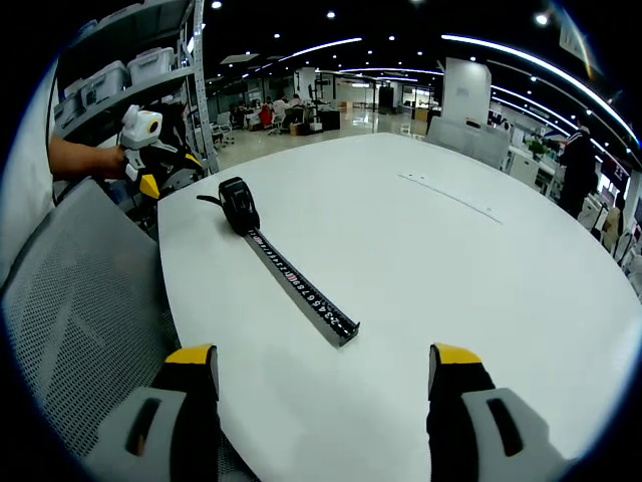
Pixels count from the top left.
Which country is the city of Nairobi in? Nairobi is in Kenya.
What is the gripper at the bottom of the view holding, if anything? The gripper is not holding anything.
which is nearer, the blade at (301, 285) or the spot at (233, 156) The blade at (301, 285)
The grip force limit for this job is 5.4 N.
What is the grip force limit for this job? The grip force limit is 5.4 N.
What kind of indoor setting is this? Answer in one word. Office
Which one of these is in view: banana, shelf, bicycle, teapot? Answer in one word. Shelf
